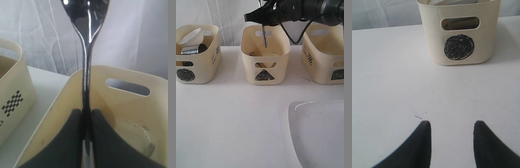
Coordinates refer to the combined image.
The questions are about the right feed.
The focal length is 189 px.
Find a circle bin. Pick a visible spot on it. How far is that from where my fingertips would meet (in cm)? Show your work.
Where the fingertips would meet: at (452, 134), depth ~ 12.0 cm
Circle bin: at (460, 34), depth ~ 35.8 cm
Ahead = object depth - fingertip depth = 35.8 - 12.0 = 23.8 cm
Right of the fingertips ~ 1.8 cm
Down from the fingertips ~ -12.5 cm
Straight-line distance = sqrt(ahead**2 + right**2 + down**2) = sqrt(23.8**2 + 1.8**2 + (-12.5)**2) = 26.9 cm
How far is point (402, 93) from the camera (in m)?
0.36
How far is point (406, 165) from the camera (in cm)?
8.1
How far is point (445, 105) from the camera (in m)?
0.32
